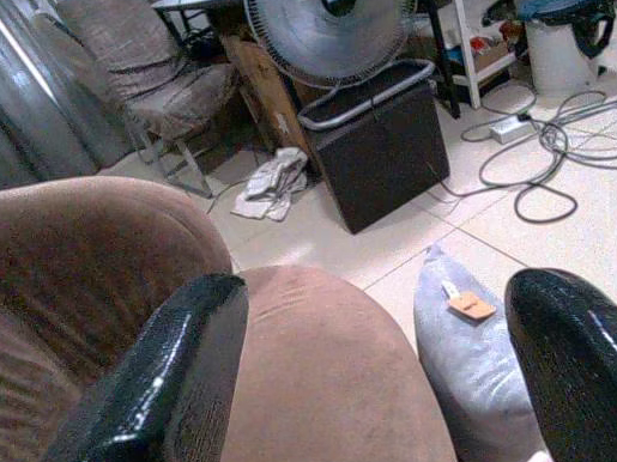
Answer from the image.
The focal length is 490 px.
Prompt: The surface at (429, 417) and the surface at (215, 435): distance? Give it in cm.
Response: I'd say 50.8 centimeters.

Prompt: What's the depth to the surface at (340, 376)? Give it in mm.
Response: About 571 millimeters.

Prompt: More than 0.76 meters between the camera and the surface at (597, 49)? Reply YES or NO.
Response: YES

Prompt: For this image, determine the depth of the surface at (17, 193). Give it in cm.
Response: Estimated at 73.6 centimeters.

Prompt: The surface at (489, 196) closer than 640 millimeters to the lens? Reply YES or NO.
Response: NO

